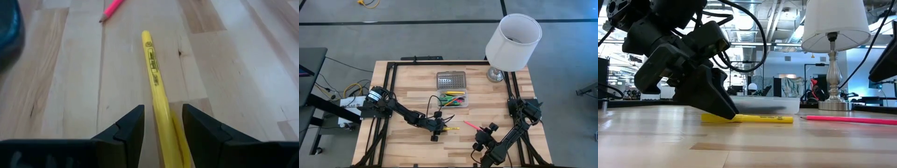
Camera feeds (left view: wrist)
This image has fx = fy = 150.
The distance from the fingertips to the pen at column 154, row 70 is 1.6 in.
